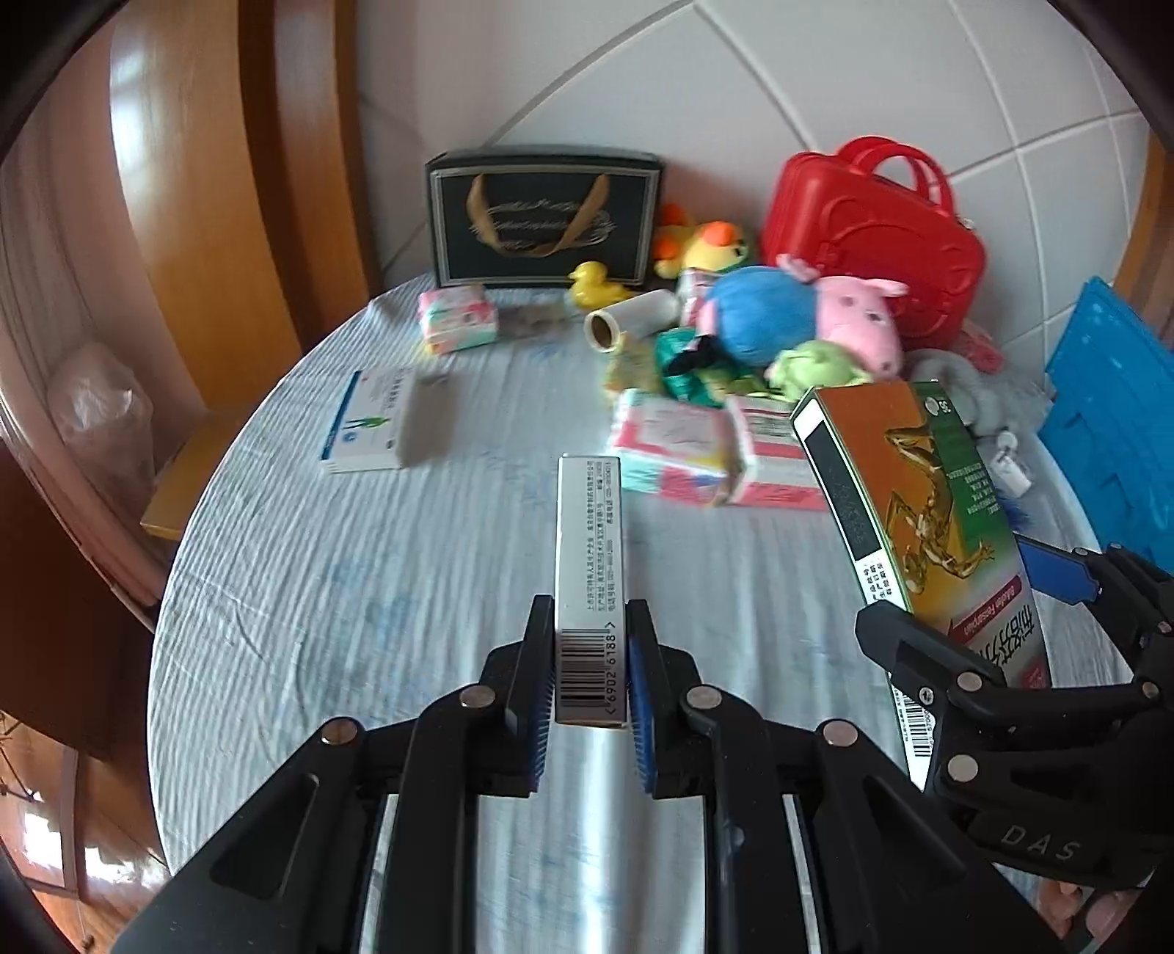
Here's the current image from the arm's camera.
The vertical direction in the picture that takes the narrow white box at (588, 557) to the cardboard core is up.
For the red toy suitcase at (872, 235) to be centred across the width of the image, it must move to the left.
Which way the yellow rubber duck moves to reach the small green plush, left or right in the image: right.
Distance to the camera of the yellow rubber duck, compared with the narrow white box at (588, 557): farther.
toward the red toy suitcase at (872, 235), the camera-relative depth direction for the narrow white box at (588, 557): farther
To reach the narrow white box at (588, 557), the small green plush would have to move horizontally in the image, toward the left.
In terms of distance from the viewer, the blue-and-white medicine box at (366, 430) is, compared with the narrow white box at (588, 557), farther.
